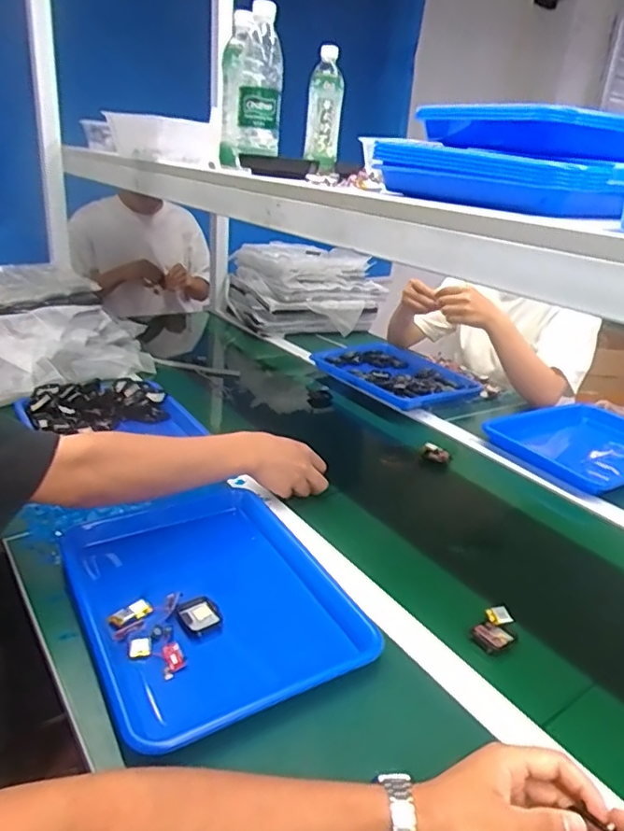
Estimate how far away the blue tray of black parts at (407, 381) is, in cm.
133.5
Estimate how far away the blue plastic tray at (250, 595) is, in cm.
64.8
